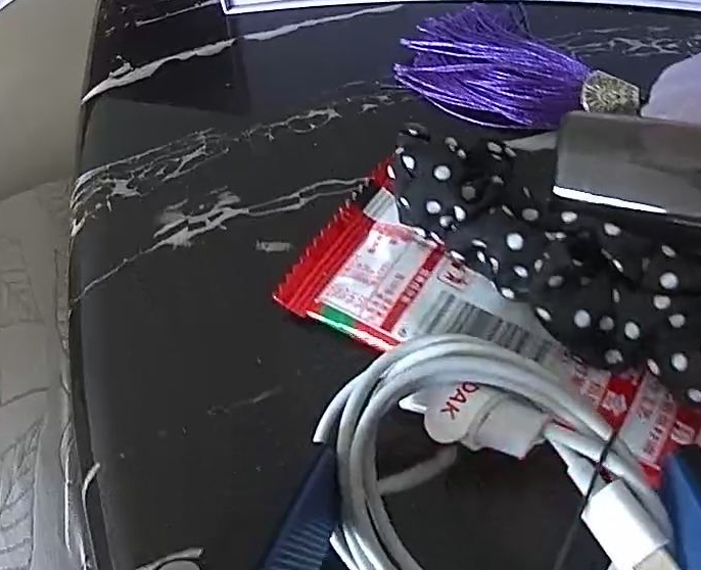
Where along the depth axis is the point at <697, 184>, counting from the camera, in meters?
About 0.122m.
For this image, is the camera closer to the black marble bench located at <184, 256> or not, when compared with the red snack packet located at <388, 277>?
no
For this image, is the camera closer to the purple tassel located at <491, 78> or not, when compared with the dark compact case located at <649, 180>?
no
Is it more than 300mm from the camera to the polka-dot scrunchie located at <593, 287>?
no
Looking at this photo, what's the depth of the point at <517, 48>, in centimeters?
It's roughly 20.1cm from the lens.
